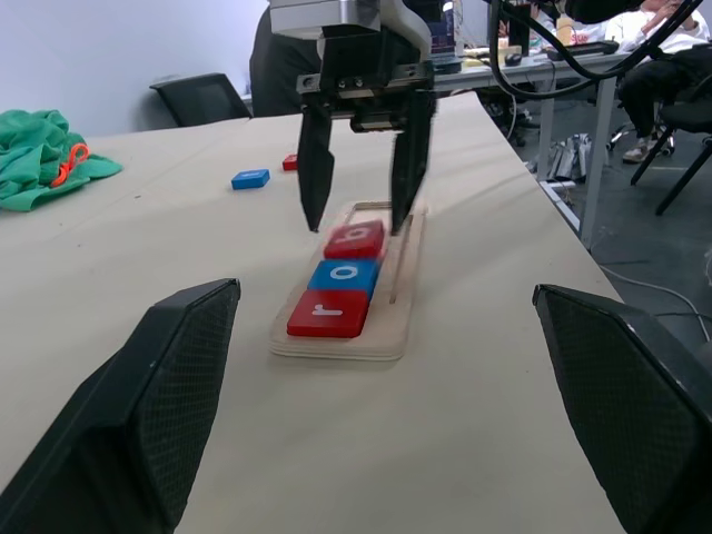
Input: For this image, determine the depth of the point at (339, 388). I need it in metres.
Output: About 0.186 m from the camera.
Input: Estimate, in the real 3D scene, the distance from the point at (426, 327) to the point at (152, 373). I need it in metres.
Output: Just about 0.166 m.
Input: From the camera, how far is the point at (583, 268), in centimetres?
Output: I'd estimate 25.1 cm.
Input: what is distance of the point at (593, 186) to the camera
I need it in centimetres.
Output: The camera is 106.8 cm from the point at (593, 186).
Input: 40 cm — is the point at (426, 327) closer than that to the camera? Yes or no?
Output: yes
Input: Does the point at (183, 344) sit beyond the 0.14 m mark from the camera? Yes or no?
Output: no
